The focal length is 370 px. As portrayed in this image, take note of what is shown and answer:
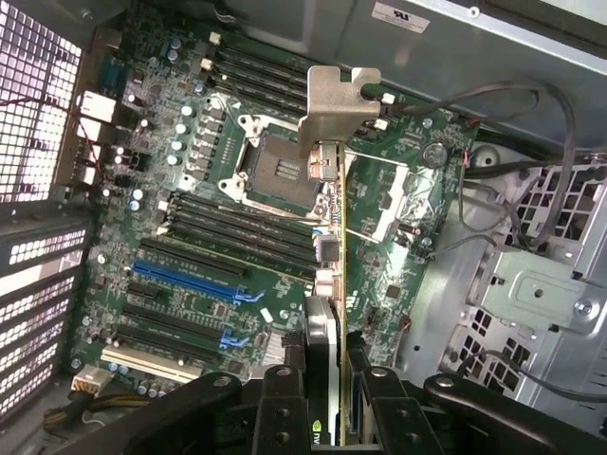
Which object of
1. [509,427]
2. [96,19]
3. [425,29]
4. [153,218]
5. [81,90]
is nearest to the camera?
[509,427]

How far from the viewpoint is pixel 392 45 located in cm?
23.8

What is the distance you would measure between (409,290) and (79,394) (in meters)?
0.28

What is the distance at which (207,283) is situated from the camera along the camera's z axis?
324 mm

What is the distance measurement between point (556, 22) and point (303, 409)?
0.627 ft

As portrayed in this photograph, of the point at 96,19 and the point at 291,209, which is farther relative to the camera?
the point at 291,209

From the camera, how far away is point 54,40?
0.23m

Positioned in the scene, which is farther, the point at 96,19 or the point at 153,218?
the point at 153,218

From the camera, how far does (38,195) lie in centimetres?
26.4

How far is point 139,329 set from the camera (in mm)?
330

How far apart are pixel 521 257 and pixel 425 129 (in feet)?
0.43

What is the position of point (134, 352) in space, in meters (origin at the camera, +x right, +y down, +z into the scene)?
(-0.149, 0.106, 0.328)

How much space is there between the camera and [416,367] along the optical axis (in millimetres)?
359

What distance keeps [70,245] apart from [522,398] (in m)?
0.36

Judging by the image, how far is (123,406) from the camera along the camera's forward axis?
32.3 cm

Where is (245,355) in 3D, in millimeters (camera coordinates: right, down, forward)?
(-52, 112, 336)

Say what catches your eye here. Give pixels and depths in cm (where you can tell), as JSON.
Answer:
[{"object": "green motherboard", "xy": [189, 189], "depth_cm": 31.4}, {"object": "gpu", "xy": [331, 246]}, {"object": "square metal processor socket", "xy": [279, 166], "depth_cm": 31.3}]

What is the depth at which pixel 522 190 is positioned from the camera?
337mm
